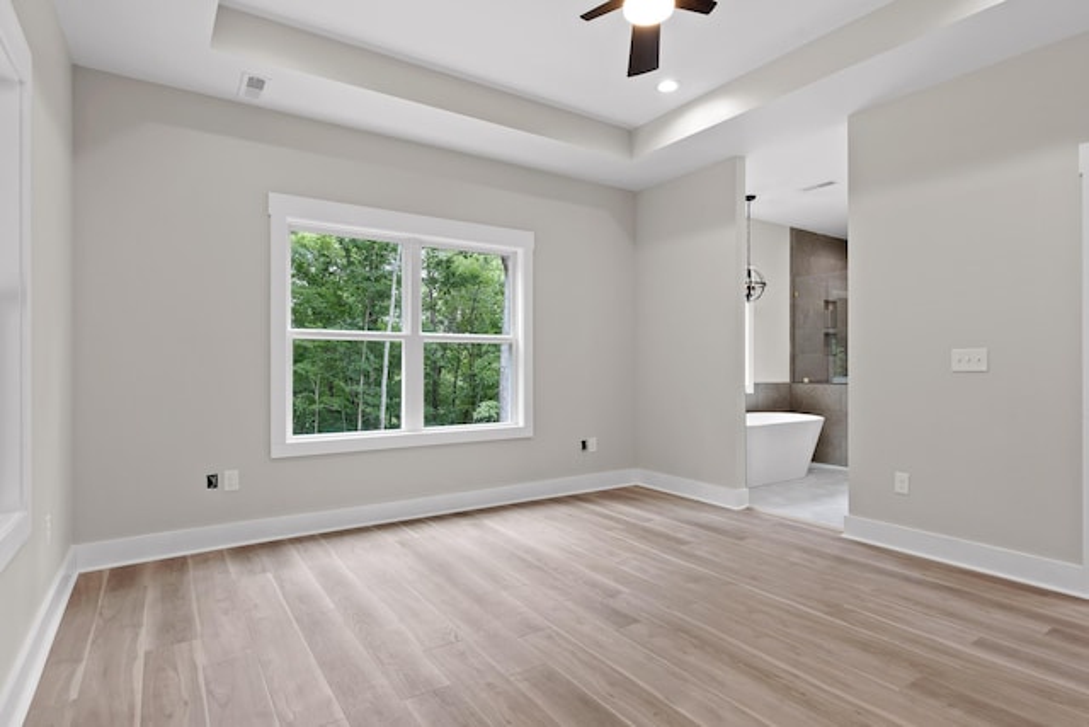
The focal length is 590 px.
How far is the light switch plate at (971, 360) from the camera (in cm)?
323.0
